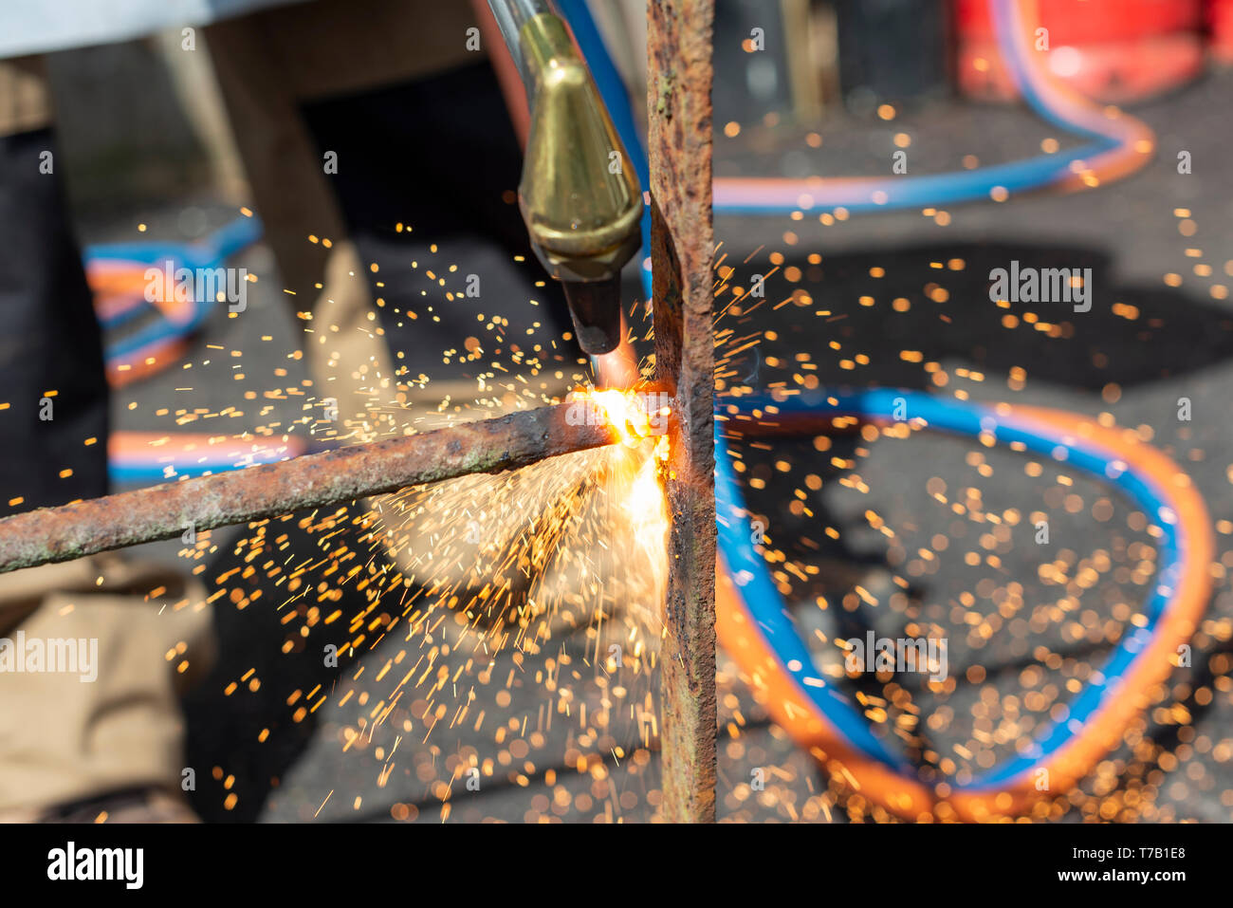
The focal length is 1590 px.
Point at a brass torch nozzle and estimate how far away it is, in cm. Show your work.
Location: (578, 183)
Edge pixels: (545, 12), (607, 350)
Apparent size = √((607 - 545)² + (350 - 12)²) = 344 px
True size ≈ 9.0 cm
Depth = focal length · true size / apparent size = 1590 · 9.0 / 344 = 41.6 cm
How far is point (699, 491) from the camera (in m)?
0.494
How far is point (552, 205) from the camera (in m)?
0.416
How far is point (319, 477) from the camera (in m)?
0.494
